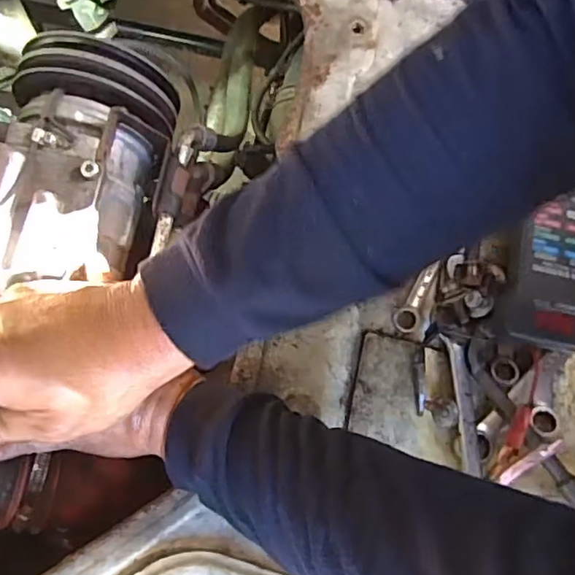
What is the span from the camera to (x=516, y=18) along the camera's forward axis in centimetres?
25.5

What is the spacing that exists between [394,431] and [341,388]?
0.160ft

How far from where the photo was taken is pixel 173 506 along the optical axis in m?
0.361

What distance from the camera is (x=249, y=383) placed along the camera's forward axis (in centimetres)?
40.0

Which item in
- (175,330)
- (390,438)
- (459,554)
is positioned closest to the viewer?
(459,554)

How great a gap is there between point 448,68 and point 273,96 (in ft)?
1.212

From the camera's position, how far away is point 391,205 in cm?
27.5

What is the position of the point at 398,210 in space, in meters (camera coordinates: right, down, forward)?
(0.051, -0.036, 0.277)

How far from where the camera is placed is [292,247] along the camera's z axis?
0.277 m

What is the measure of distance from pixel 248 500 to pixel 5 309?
16.3 centimetres

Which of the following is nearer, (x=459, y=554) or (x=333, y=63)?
(x=459, y=554)

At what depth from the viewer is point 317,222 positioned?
275 mm

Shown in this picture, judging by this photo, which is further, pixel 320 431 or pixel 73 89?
pixel 73 89

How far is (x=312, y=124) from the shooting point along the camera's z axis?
17.83 inches

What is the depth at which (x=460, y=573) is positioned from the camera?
23.6 centimetres

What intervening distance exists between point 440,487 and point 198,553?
0.548 ft

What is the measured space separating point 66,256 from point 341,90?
0.247 m

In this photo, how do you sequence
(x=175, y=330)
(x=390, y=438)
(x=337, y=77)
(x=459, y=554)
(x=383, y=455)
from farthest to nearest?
(x=337, y=77), (x=390, y=438), (x=383, y=455), (x=175, y=330), (x=459, y=554)

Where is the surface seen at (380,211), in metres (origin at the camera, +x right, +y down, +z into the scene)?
(0.042, -0.035, 0.275)

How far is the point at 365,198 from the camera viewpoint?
0.274 m

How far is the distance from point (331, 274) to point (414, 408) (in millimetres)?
175

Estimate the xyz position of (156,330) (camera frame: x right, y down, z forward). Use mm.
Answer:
(-67, 22, 282)

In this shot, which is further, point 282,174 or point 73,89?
point 73,89
